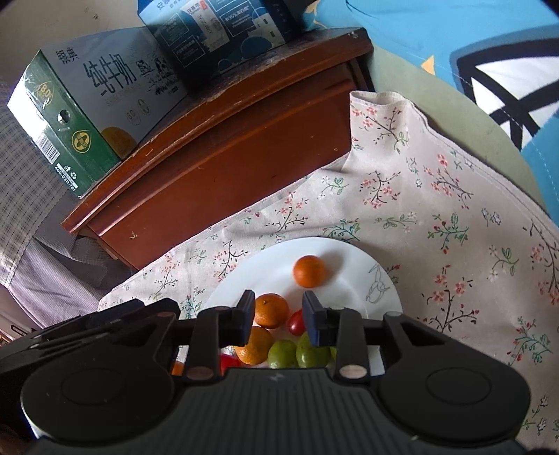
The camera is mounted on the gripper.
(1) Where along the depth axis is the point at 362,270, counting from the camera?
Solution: 21.7 centimetres.
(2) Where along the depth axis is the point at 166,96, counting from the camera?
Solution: 39.8 centimetres.
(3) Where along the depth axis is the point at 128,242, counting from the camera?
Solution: 36.8 centimetres.
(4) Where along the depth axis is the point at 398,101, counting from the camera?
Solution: 20.8 centimetres.
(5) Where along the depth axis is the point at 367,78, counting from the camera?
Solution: 26.0 centimetres.
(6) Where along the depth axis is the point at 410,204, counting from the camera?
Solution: 24.3 centimetres.
